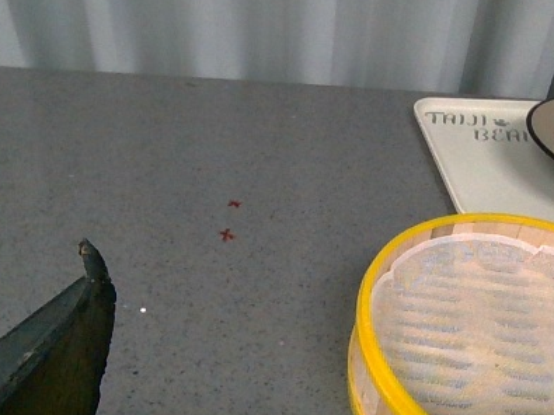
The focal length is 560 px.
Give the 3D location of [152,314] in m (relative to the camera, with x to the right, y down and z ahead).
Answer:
(-0.090, 0.077, 0.415)

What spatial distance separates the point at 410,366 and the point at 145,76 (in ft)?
1.931

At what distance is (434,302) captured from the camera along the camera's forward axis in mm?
398

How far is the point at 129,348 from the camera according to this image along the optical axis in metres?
0.390

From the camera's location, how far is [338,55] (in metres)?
0.741

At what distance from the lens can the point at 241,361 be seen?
0.383 metres

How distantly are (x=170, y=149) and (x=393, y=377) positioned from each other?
397 millimetres

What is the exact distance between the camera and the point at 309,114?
2.323 feet

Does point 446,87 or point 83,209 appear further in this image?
point 446,87

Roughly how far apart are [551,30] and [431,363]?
0.529m

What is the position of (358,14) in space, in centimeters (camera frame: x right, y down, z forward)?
(10.6, -25.0, 70.9)

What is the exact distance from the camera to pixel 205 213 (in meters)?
0.518

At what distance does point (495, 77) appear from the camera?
742mm

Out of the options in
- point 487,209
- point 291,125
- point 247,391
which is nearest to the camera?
point 247,391

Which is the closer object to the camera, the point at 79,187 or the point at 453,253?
the point at 453,253

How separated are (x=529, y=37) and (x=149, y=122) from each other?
1.610 feet

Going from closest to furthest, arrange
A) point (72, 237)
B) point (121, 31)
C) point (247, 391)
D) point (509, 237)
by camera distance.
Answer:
point (247, 391), point (509, 237), point (72, 237), point (121, 31)

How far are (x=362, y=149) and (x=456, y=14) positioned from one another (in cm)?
22.6

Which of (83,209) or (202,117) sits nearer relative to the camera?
(83,209)

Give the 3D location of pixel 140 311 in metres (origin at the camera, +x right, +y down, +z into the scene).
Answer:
(-0.099, 0.075, 0.416)

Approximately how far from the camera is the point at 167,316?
0.414 m

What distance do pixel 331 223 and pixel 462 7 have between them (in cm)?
36.5

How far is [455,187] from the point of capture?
0.566 meters
